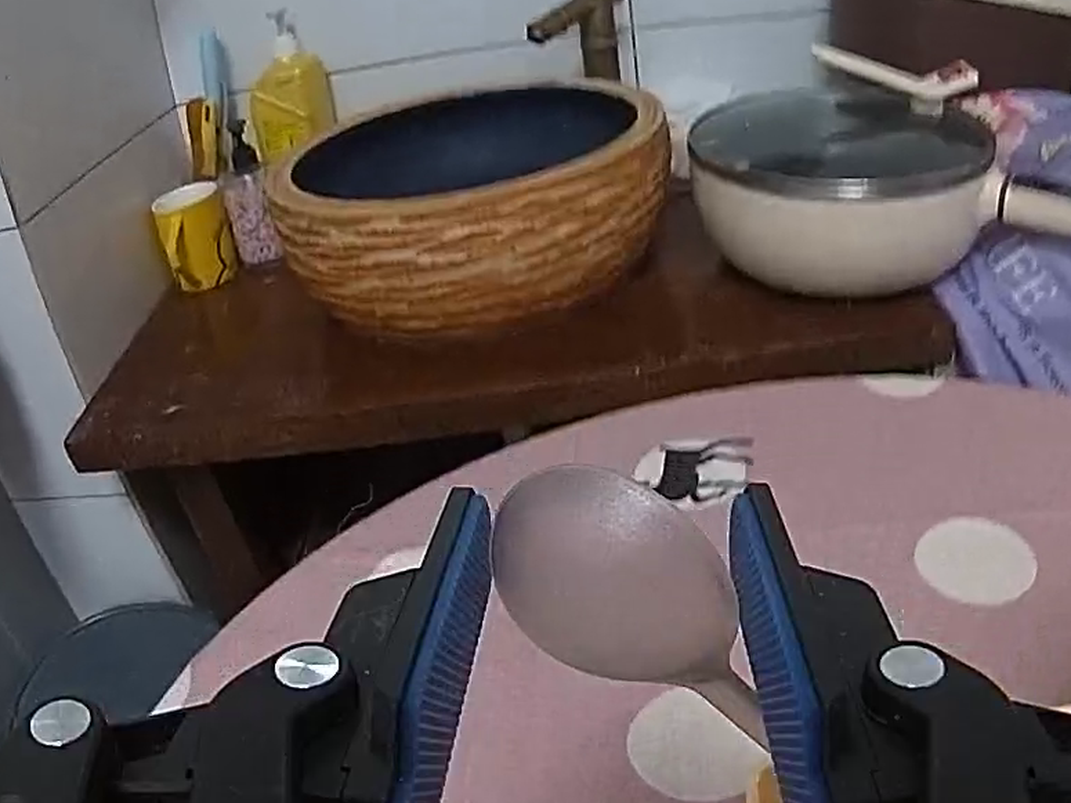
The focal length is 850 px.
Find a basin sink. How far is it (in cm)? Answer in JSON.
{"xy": [480, 219], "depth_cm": 62.8}
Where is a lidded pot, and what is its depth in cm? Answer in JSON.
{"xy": [839, 205], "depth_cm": 64.3}
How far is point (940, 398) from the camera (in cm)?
57.8
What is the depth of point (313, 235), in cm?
65.6
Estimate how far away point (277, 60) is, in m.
0.909
